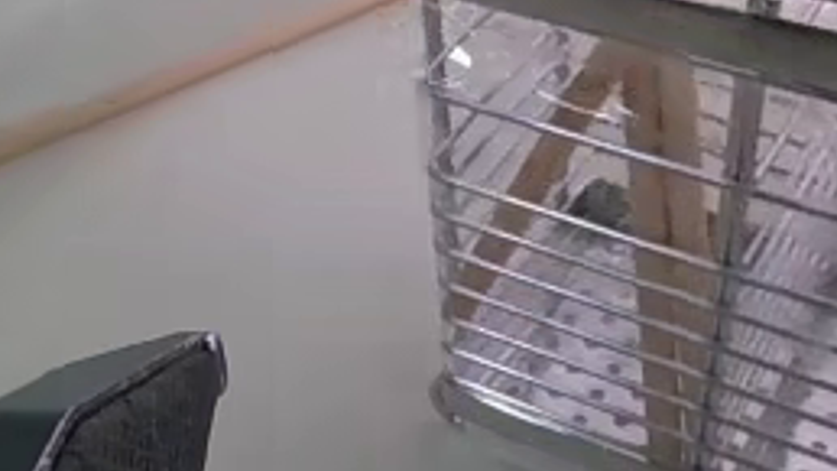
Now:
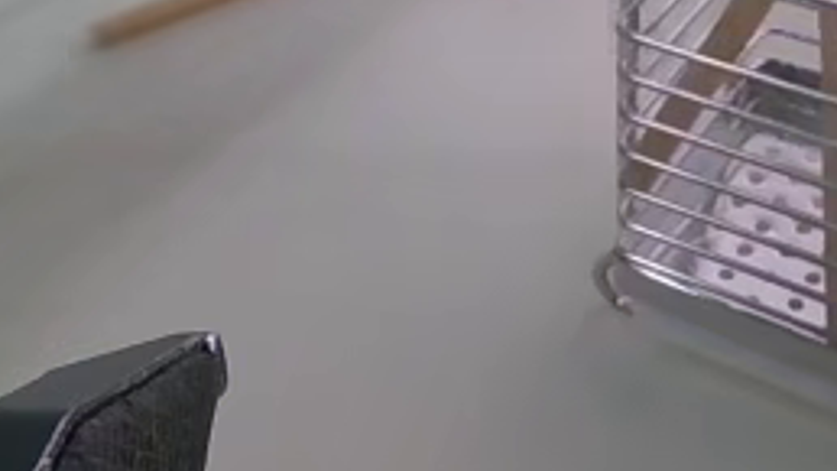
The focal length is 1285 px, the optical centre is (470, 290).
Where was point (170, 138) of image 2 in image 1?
[9, 263]
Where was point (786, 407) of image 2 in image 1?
out of view
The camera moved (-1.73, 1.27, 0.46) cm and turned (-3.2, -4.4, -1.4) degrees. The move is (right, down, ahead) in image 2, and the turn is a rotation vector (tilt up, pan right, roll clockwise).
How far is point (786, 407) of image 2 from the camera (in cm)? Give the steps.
In image 1: out of view, so can't triangulate
Estimated depth ≈ 29.2 cm
